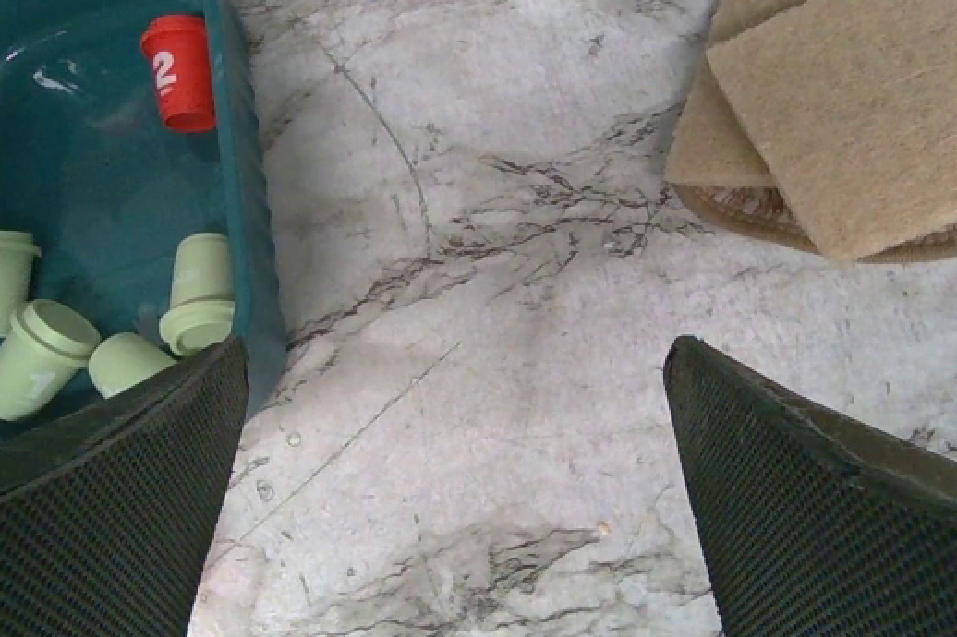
Query: quick check: the dark teal storage basket at column 17, row 122 left or right of the tool tip
Use a full sentence.
Result: Relative to the end effector, the dark teal storage basket at column 17, row 122 falls on the left.
Query: How far should the end effector advance along its axis to be level with the dark teal storage basket at column 17, row 122, in m? Round it. Use a full sentence.
Result: Measured along the approach axis, the fingertips are short of the dark teal storage basket at column 17, row 122 by 0.20m.
